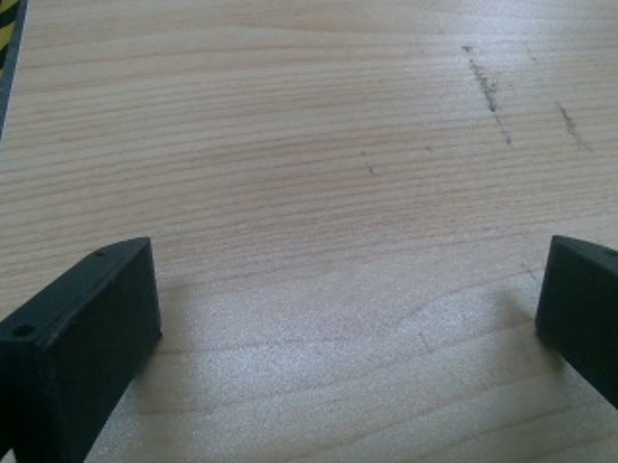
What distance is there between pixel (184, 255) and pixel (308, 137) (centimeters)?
About 5.0 centimetres, straight-line.
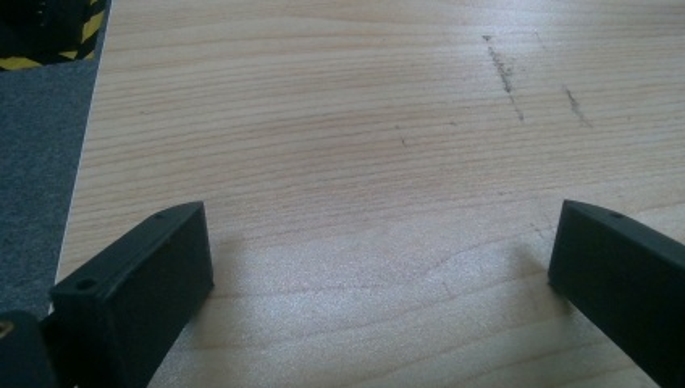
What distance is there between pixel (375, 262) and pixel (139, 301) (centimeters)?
About 5.9 centimetres, straight-line.
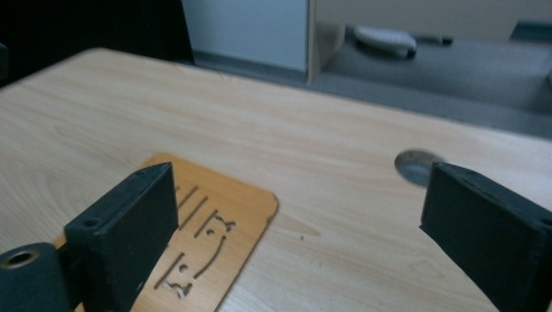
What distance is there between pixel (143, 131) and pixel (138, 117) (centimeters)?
About 3.2 centimetres, straight-line.
